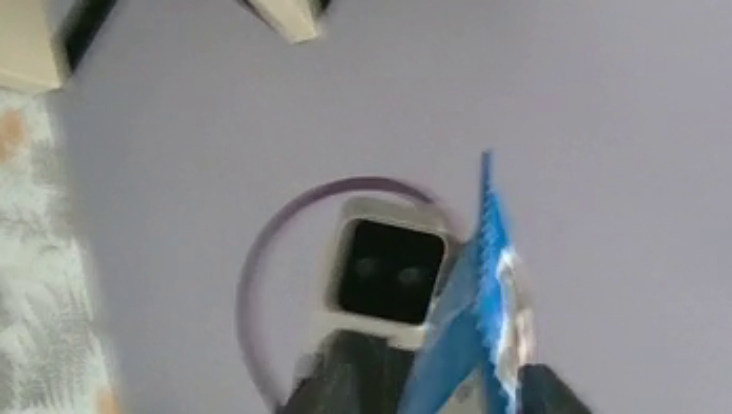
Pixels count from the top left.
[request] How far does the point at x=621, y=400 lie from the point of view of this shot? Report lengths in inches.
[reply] ~32.5 in
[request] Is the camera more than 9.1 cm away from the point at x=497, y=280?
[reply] yes
